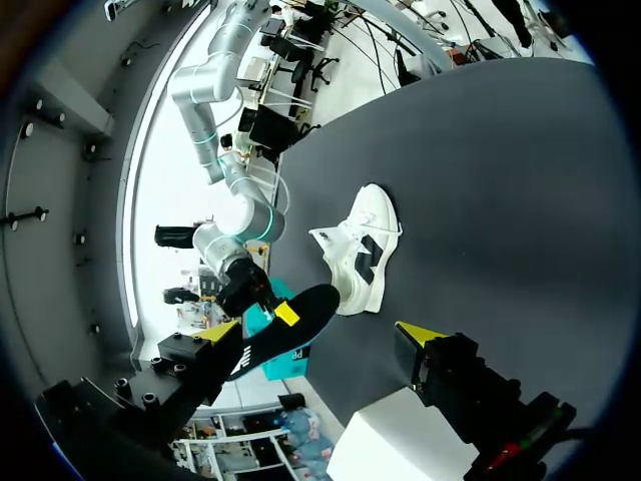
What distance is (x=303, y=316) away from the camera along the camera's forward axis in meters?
0.348

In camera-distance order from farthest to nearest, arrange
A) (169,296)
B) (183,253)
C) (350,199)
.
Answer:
(183,253) > (169,296) > (350,199)

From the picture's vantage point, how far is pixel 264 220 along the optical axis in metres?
0.513

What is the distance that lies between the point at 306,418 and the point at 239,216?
257.7 centimetres

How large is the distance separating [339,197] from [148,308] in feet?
12.818

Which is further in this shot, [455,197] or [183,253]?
[183,253]

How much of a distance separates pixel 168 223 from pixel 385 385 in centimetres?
349.2

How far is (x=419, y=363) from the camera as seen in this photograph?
0.069 meters

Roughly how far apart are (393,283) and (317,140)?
0.627 meters

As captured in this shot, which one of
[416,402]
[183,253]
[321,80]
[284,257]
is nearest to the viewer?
[416,402]

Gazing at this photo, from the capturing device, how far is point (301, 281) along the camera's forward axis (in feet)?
2.636

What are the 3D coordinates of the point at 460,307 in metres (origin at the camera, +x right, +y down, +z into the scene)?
(0.235, 0.102, 0.284)

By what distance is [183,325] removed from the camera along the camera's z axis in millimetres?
3069

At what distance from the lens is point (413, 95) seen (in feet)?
1.202

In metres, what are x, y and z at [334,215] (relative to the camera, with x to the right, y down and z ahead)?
(0.047, -0.091, 0.638)

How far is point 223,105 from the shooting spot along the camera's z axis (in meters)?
2.724

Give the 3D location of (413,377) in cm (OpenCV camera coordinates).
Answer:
(4.0, 5.5, 7.0)

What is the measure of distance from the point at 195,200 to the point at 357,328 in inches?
127.32

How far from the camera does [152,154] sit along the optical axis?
2.365 meters

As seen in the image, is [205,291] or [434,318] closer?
[434,318]

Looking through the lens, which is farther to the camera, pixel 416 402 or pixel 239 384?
pixel 239 384

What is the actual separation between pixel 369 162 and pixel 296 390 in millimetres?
3115

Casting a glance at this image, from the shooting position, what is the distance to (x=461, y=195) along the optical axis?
0.294 m
